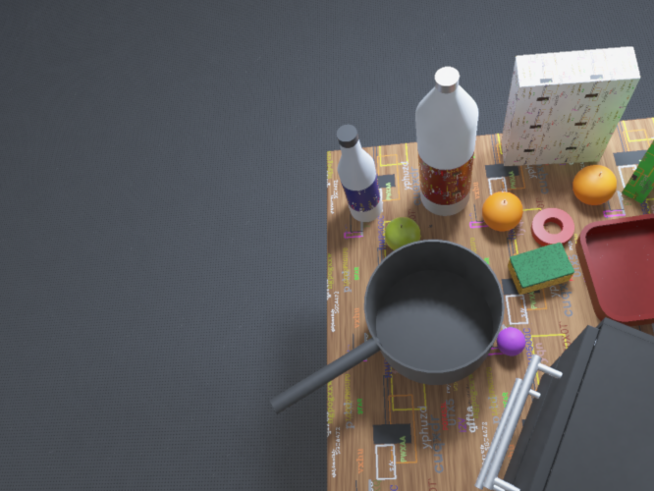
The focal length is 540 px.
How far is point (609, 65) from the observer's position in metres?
0.759

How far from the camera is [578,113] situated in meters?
0.820

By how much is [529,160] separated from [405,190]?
226 millimetres

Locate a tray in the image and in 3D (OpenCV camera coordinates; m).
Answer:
(638, 270), at (0.498, 0.040, 0.844)

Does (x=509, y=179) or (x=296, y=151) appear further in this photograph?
(x=296, y=151)

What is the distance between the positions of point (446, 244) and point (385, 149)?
0.960ft

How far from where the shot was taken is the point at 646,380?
0.509 m

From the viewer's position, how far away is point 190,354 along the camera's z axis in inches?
65.78

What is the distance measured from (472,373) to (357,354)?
203 mm

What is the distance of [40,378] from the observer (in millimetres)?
1733

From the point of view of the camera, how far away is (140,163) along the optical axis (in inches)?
79.24

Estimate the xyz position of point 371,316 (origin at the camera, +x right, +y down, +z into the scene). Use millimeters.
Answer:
(71, 111, 843)

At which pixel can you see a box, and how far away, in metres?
(567,105), 0.805 metres

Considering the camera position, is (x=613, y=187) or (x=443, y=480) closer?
(x=443, y=480)

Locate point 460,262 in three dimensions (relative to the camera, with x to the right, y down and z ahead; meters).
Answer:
(0.212, 0.027, 0.849)

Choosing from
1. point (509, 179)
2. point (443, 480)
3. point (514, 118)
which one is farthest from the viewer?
point (509, 179)

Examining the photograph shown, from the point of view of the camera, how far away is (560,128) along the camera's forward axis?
856mm

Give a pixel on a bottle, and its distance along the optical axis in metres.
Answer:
[357,177], 0.842 metres

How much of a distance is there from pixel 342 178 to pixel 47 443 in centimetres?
135.1

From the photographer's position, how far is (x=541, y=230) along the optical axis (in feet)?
2.904
